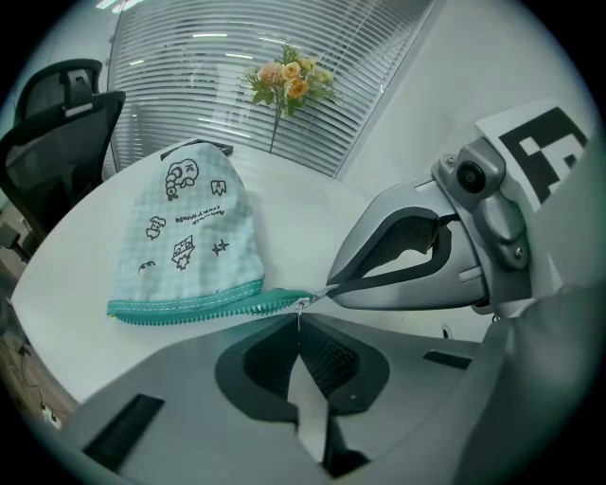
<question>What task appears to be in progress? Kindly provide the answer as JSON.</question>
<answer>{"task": "manipulating the zipper of a pouch", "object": "pale blue checked pouch with a teal zipper"}</answer>
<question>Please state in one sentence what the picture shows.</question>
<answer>The picture shows two gripper devices near the zipped edge of a pale blue checked pouch on a white table, with flowers and window blinds in the background.</answer>
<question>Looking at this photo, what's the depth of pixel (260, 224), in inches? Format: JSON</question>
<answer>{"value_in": 8.0}</answer>
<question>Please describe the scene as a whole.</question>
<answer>A pale blue checked pouch with cartoon drawings and a teal zipper lies on a white table, and two grey grippers meet at one end of the zipper. A black mesh-backed chair stands to the left, and a bunch of yellow and orange flowers is visible in front of closed window blinds. A black and white square marker is attached to the gripper on the right.</answer>
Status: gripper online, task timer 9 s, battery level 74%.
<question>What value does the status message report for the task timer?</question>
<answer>The task timer is reported as 9 s.</answer>
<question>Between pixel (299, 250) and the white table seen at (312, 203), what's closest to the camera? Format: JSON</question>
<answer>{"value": "pixel (299, 250)"}</answer>
